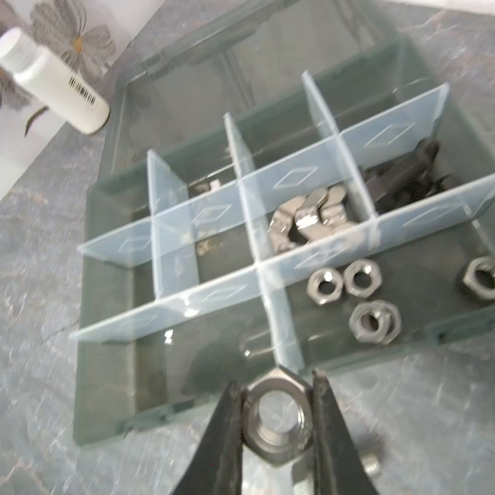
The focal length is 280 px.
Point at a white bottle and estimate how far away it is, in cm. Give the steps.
Pixel: (41, 73)
Opposite edges: (38, 98), (65, 64)
Size in pixels = √((65 − 38)² + (98 − 64)²) = 43 px
True size ≈ 4.7 cm
Depth = focal length × true size / size in pixels = 280 × 4.7 / 43 = 30.6 cm
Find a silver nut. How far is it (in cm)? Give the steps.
Pixel: (363, 267)
Opposite edges: (348, 292), (376, 264)
Size in pixels = √((376 − 348)² + (292 − 264)²) = 40 px
True size ≈ 2.7 cm
Depth = focal length × true size / size in pixels = 280 × 2.7 / 40 = 18.9 cm
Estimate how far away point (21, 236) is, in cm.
34.7
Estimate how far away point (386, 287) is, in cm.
19.7
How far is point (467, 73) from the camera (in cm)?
23.7
